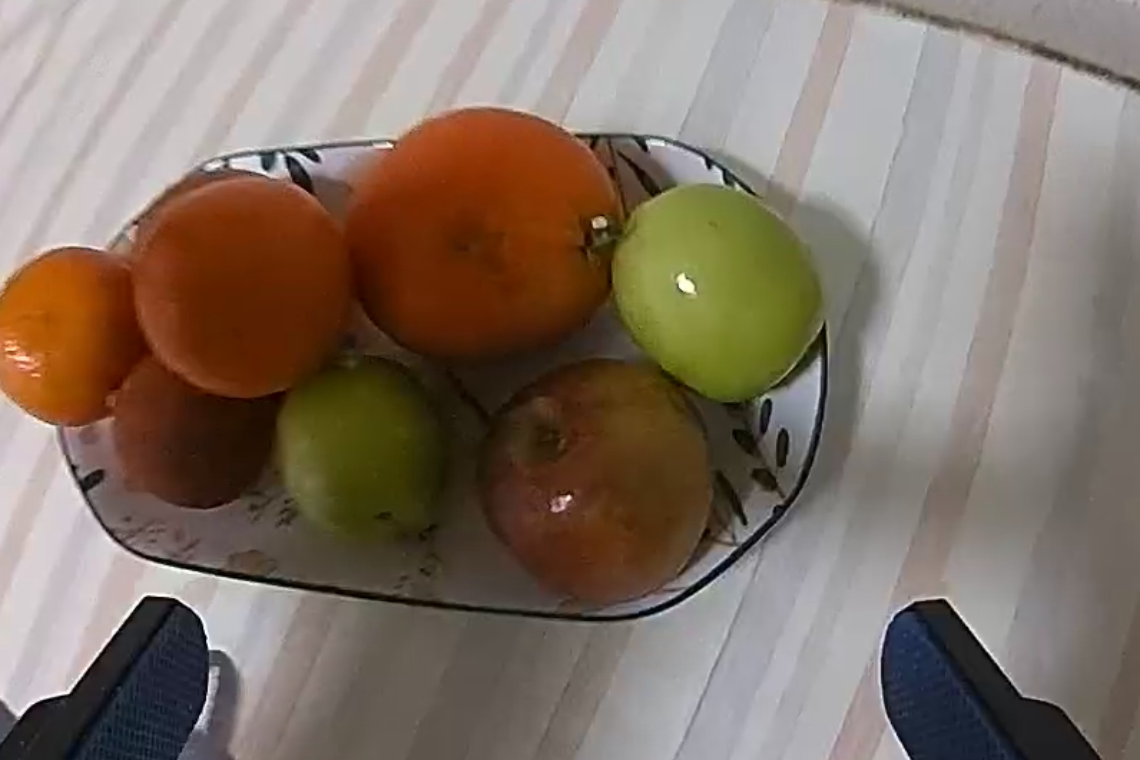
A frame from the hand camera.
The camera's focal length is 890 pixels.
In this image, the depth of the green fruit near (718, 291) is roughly 8.9 in.
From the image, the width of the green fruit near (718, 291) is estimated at 2.3 in.
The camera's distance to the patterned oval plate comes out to 10.1 in.
